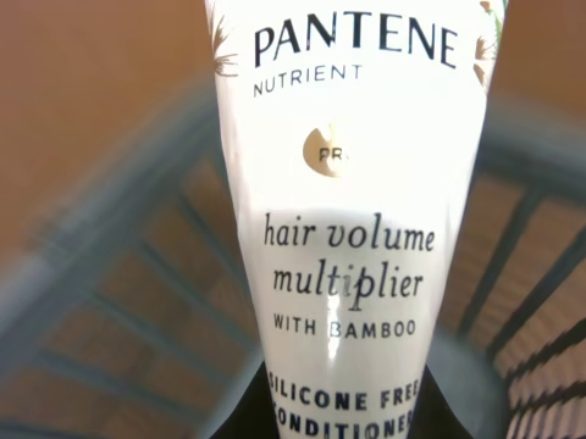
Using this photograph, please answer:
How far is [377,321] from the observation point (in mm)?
59

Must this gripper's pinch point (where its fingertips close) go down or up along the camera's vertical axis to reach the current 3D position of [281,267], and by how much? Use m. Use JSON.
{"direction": "up", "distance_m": 0.027}

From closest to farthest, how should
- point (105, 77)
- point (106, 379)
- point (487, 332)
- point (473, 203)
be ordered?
point (473, 203) < point (106, 379) < point (487, 332) < point (105, 77)

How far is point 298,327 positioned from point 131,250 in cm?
22.4

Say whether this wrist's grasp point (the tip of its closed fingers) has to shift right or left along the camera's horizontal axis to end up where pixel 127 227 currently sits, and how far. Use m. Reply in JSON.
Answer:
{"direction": "left", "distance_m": 0.111}

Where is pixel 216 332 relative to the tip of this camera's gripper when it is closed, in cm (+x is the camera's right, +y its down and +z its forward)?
(-7.2, 6.1, 24.7)

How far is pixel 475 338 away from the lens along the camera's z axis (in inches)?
13.33

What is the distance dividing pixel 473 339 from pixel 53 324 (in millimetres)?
320

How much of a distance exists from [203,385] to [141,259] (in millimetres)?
149

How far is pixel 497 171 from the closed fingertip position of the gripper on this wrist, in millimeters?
162

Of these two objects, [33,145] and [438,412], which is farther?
[33,145]

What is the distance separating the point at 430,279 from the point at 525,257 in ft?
0.702

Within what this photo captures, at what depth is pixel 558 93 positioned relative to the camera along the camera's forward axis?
1.594 feet

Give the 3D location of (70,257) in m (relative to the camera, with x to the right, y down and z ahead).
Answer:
(-0.127, 0.022, 0.240)

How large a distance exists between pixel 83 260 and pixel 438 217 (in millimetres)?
233

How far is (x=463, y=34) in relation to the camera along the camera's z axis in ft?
0.201

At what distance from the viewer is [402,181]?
6.0 cm

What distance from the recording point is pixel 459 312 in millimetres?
329

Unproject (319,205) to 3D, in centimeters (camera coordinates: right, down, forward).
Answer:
(0.4, -0.2, 6.0)

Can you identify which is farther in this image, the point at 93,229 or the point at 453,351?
the point at 453,351

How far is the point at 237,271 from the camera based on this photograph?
334 millimetres

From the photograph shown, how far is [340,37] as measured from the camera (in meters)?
0.060

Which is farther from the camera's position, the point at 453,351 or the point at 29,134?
the point at 453,351

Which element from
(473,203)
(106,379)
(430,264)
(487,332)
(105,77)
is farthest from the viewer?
(105,77)

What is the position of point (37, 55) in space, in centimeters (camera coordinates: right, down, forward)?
(-19.4, -12.5, 32.2)

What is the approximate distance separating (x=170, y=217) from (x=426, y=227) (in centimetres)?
23.3

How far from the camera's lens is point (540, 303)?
250 millimetres
